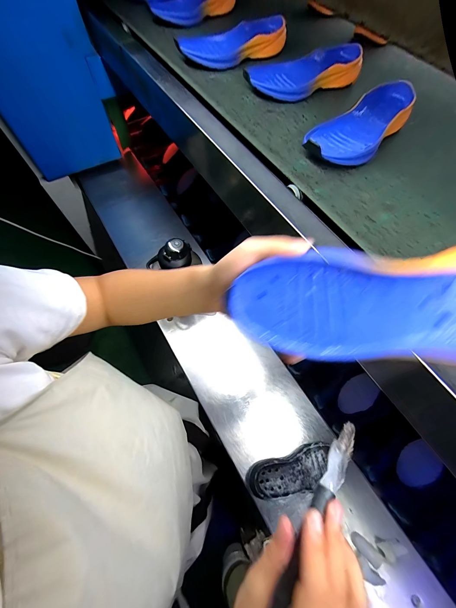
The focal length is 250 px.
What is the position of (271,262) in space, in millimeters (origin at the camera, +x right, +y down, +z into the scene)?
(38, -36, 217)

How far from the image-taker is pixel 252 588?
0.180 meters

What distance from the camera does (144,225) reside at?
909 mm

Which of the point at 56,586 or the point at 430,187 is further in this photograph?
the point at 430,187

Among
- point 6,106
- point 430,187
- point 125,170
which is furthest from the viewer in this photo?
point 125,170

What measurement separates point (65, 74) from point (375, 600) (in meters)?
1.222

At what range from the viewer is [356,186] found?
0.377 m

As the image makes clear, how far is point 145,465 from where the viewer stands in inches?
9.60

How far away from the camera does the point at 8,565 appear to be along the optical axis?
0.434ft

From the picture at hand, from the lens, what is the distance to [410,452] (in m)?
0.616

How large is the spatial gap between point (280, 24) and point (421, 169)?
0.479 meters

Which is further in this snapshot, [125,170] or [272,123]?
[125,170]

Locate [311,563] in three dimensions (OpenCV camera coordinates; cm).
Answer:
(5.5, 17.0, 16.2)

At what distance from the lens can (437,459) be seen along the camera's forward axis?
59.4cm

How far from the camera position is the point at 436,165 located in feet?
1.314

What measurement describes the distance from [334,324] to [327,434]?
510mm

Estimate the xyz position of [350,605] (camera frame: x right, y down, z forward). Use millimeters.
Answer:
(81, 201, 165)

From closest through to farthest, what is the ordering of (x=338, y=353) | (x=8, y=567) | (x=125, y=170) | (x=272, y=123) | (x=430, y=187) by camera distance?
(x=8, y=567) → (x=338, y=353) → (x=430, y=187) → (x=272, y=123) → (x=125, y=170)

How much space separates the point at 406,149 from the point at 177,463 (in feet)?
1.937

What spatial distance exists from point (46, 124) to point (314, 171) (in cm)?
75.5

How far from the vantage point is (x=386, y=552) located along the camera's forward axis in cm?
50.0

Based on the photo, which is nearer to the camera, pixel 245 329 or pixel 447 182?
pixel 245 329

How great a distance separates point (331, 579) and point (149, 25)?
0.997 metres
